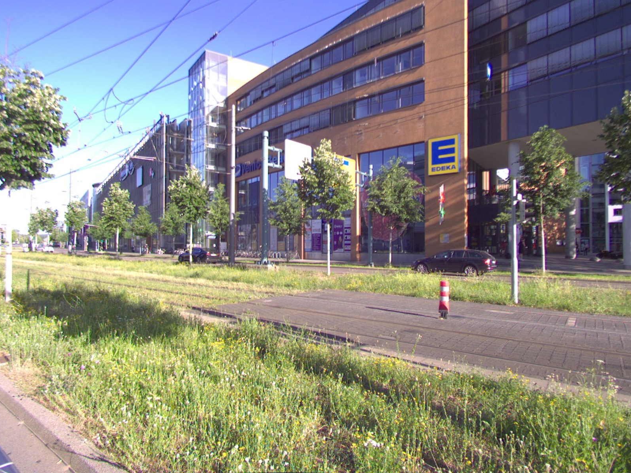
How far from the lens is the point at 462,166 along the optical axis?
107ft

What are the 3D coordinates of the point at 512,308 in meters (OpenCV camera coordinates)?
(5.13, 1.84, 10.75)

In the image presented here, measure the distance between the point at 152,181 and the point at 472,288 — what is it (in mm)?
72366

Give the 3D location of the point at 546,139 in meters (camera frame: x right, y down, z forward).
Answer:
(12.76, -5.23, 22.89)

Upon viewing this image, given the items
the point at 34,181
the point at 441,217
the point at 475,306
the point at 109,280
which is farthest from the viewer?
the point at 441,217

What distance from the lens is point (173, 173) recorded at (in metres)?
66.9

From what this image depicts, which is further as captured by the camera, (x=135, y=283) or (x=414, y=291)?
(x=135, y=283)

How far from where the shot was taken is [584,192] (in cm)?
2300

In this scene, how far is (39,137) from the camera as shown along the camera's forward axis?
314 inches

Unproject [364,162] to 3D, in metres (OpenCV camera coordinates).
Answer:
(4.82, -7.16, 39.92)

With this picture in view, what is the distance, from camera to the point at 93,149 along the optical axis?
16.8 meters

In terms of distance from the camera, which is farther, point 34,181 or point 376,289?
point 376,289

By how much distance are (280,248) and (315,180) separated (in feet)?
100

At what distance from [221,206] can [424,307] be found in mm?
33922

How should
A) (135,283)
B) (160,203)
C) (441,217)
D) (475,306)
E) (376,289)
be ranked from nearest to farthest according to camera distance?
(475,306), (376,289), (135,283), (441,217), (160,203)

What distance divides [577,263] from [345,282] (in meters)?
24.9

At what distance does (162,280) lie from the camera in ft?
58.9

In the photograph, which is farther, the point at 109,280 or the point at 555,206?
the point at 555,206

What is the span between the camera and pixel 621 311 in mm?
10215

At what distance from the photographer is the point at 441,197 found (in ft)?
109

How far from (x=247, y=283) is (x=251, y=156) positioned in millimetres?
37569

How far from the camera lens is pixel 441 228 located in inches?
1321

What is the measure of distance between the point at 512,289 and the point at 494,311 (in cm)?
346
